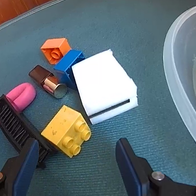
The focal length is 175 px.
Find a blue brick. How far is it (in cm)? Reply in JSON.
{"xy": [68, 67], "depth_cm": 17.6}
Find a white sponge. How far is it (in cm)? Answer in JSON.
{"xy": [103, 85], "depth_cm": 14.7}
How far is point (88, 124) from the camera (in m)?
0.161
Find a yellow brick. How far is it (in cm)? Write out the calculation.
Pixel: (67, 133)
Edge pixels: (56, 147), (82, 115)
Apparent size = sqrt((82 - 56)**2 + (147 - 115)**2) = 41 px
True size ~ 3.2 cm
Depth = focal length * true size / apparent size = 175 * 3.2 / 41 = 13.7 cm
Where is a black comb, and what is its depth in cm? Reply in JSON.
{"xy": [19, 128], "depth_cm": 16.4}
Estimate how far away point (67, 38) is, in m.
0.271
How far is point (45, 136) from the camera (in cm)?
13.2
